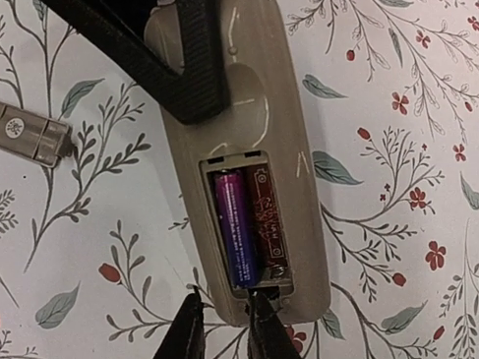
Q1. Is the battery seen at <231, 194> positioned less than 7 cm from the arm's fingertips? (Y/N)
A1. Y

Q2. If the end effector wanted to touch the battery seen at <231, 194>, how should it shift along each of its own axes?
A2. 0.2 cm right, 2.1 cm up and 3.0 cm forward

